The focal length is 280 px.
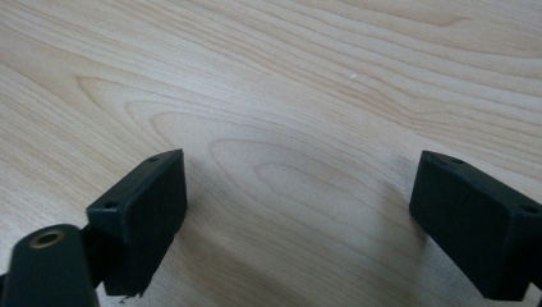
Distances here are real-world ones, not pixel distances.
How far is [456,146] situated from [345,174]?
0.049 m

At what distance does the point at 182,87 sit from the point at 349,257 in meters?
0.101

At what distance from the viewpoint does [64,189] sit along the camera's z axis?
0.348ft

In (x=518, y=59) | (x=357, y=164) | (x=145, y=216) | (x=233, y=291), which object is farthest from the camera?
(x=518, y=59)

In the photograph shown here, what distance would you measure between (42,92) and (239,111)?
9.3 cm

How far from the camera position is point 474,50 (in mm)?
139

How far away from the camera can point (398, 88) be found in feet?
0.419

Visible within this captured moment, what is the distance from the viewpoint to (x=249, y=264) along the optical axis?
9.3cm

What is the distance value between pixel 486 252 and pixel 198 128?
0.103 metres

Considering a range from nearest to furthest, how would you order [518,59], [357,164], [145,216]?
[145,216], [357,164], [518,59]

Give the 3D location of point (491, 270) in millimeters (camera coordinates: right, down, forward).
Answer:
(50, 27, 63)

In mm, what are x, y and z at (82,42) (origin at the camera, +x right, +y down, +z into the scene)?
(-98, -58, 144)

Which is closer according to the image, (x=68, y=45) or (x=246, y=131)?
(x=246, y=131)

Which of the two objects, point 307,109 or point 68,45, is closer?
point 307,109

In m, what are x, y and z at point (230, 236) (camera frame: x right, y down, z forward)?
(-0.014, 0.029, 0.098)

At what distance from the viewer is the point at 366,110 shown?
12.2cm

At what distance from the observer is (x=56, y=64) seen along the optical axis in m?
0.137

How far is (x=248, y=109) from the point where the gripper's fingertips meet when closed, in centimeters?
3.3

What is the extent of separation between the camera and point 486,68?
5.25 inches

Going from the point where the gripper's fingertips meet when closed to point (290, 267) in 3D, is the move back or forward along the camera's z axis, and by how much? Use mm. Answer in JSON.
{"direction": "back", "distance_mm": 20}

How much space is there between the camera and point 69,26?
0.150m

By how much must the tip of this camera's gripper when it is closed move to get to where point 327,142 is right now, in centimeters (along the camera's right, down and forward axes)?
(1.5, -1.1, 0.2)

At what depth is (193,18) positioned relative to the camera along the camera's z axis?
152 millimetres

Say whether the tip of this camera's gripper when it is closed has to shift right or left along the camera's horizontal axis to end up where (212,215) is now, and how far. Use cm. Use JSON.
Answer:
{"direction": "left", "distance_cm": 3.0}

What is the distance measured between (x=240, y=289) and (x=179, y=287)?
0.79 inches

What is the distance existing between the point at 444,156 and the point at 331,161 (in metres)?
0.040
